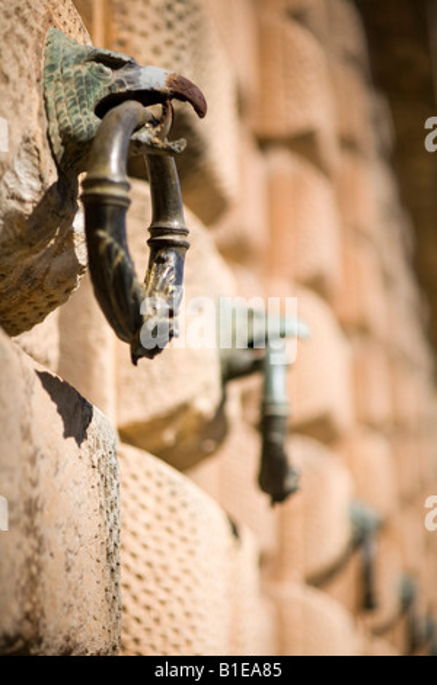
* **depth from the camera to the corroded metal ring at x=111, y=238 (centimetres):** 121.5
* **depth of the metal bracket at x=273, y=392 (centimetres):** 187.1
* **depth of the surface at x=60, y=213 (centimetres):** 130.8
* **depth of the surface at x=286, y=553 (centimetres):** 251.4
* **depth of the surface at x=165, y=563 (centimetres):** 166.7
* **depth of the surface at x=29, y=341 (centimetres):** 144.0
